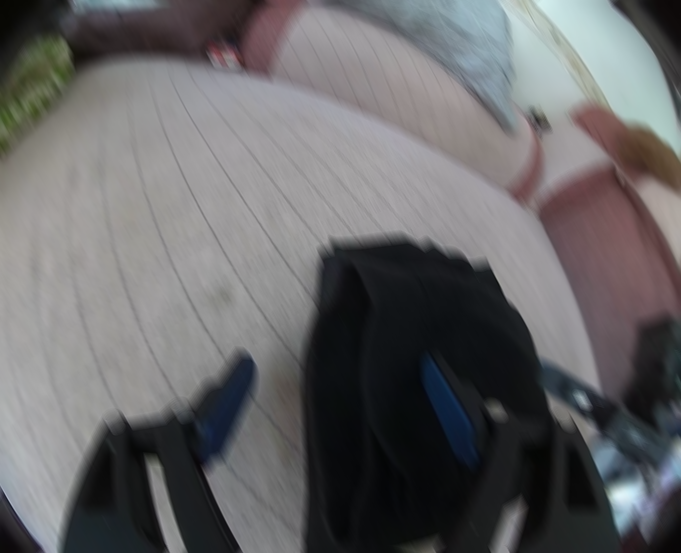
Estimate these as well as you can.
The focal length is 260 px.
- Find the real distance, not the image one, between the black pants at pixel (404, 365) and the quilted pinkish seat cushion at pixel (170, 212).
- 172 mm
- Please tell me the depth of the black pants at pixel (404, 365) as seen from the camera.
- 102 mm
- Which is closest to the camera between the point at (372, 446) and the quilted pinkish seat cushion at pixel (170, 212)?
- The point at (372, 446)
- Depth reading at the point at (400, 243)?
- 190 mm
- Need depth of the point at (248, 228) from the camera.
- 170 mm
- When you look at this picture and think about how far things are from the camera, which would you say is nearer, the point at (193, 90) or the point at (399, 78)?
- The point at (193, 90)
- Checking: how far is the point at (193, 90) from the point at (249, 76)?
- 138 mm
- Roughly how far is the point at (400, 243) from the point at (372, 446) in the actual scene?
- 142 mm
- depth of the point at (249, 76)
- 323 mm
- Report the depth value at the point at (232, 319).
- 135 mm
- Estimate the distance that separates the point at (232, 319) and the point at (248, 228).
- 68 mm
